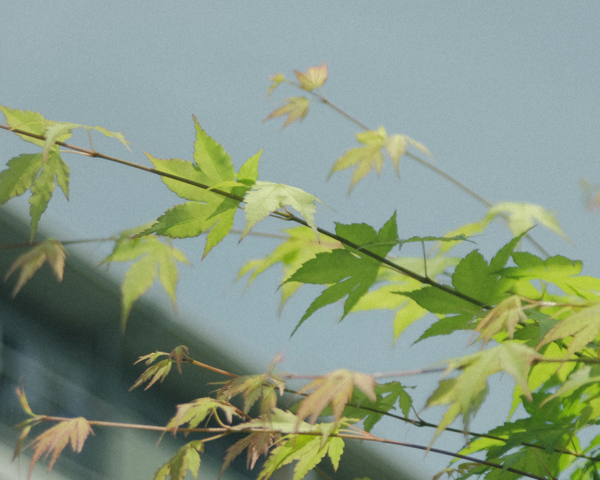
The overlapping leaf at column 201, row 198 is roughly 4.9 cm across.
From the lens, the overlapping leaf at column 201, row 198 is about 38.6 cm away.
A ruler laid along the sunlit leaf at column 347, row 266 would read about 7.3 cm.
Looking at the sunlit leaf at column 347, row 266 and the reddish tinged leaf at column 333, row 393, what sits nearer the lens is the reddish tinged leaf.
